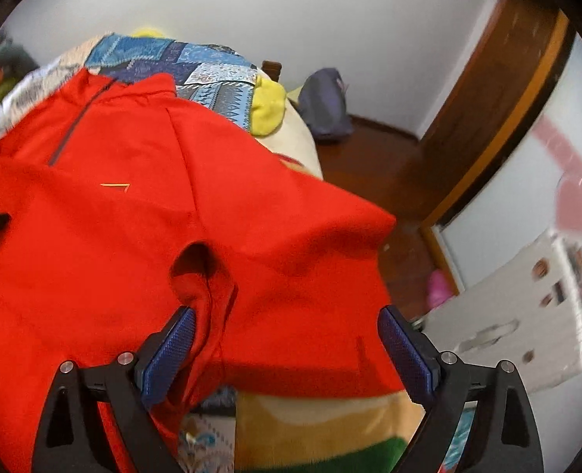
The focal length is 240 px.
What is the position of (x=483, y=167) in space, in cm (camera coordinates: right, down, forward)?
(78.1, -28.3, 70.3)

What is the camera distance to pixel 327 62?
1219 millimetres

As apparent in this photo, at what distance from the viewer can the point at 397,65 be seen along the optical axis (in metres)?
1.24

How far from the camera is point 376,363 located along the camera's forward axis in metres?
0.14

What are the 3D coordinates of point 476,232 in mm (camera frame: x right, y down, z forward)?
(797, -23, 803)

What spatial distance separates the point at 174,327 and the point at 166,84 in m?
0.32

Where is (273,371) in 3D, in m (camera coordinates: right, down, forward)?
(-0.009, 0.072, 0.113)

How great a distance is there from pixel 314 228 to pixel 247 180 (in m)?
0.06

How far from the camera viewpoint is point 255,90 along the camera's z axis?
33.7 cm

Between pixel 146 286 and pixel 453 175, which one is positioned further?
pixel 453 175

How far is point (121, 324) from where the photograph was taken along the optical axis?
94 mm

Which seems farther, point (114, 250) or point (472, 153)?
point (472, 153)

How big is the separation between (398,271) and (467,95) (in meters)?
1.52

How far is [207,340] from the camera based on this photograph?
0.11 m

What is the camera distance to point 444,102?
4.699 feet

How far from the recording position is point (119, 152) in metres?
0.17

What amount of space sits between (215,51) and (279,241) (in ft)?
2.01

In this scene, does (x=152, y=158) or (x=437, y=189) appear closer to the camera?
(x=152, y=158)

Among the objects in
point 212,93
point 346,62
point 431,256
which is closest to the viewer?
point 212,93

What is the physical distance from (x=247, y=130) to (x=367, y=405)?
0.30 metres

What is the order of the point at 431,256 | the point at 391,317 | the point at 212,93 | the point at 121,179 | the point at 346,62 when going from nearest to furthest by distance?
the point at 391,317, the point at 121,179, the point at 212,93, the point at 431,256, the point at 346,62

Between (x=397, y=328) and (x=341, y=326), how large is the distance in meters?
0.06

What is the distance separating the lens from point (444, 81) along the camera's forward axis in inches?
52.70
